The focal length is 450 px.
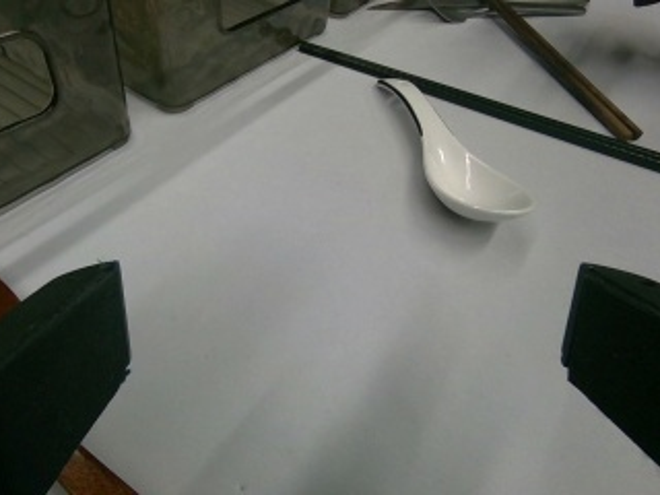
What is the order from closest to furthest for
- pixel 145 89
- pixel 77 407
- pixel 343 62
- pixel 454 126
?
pixel 77 407
pixel 145 89
pixel 454 126
pixel 343 62

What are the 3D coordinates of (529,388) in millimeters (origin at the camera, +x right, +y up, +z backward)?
(71, -51, -164)

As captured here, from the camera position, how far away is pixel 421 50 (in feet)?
1.052

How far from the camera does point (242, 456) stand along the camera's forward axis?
0.431 feet

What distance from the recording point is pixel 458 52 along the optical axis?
0.328m

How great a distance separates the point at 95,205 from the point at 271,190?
0.246 ft

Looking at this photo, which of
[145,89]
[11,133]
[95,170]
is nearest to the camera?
[11,133]

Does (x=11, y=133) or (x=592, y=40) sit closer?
(x=11, y=133)

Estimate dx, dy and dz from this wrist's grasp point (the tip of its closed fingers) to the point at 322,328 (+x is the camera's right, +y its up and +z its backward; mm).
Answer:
(-6, -22, -50)

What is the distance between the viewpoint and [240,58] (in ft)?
0.811

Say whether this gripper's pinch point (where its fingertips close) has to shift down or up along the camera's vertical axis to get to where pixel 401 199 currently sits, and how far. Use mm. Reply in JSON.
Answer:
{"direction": "up", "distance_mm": 31}

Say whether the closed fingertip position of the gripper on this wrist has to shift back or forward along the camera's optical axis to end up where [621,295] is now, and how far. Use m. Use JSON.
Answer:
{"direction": "back", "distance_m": 0.037}

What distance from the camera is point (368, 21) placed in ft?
1.101

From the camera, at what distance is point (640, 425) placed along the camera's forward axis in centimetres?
7.5

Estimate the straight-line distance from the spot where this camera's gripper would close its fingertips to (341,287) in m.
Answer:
0.064

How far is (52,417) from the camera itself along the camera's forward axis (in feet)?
0.200

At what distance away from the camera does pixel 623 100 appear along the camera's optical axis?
1.050ft

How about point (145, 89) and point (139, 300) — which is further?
point (145, 89)

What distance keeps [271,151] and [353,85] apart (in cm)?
8.5

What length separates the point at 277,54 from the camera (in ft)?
0.911

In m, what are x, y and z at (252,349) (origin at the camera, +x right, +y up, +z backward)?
(-0.027, -0.035, -0.154)

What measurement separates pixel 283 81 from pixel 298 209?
105 millimetres

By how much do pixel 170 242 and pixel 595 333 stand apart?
14.7cm

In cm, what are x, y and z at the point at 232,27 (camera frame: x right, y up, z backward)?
(-5.1, 11.4, -22.8)

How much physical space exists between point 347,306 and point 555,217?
0.125m

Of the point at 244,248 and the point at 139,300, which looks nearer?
the point at 139,300

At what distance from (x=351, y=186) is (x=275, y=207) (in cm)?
4.0
